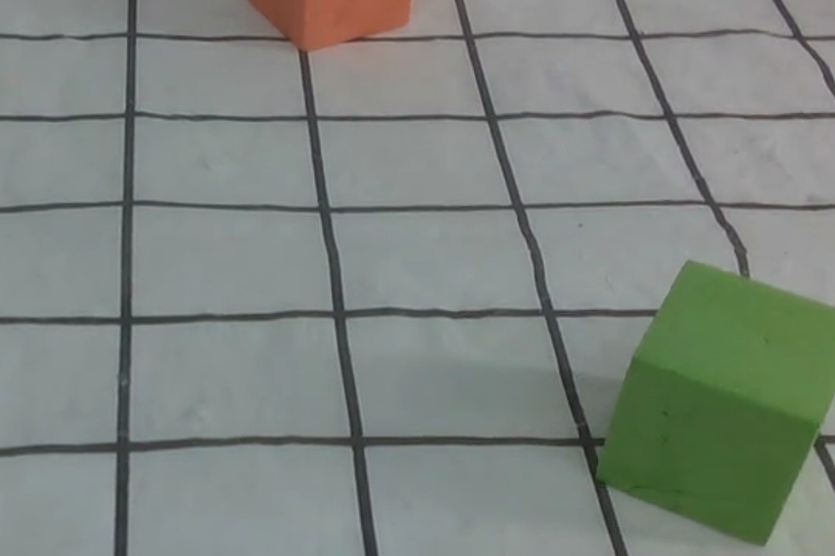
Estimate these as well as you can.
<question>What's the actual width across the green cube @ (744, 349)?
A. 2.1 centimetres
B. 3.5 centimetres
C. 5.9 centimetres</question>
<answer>B. 3.5 centimetres</answer>
